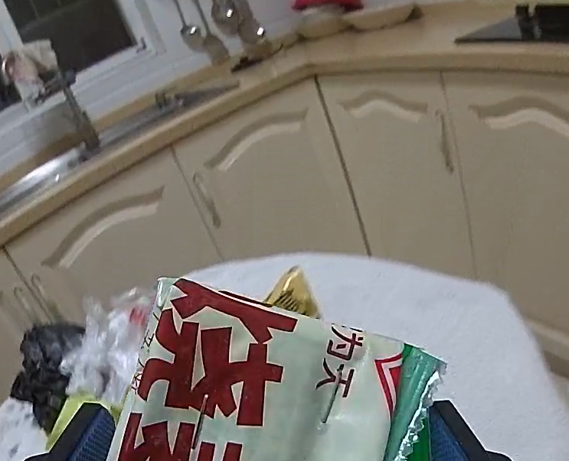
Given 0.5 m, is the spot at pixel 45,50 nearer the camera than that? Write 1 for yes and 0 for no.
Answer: 0
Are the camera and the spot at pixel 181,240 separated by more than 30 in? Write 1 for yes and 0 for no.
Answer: 1
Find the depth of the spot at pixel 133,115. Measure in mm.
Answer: ~1432 mm.
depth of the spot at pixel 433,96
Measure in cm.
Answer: ~91.2 cm.
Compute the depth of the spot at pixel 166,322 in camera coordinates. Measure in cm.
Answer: ~9.9 cm.
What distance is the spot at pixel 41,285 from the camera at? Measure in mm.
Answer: ~908 mm.
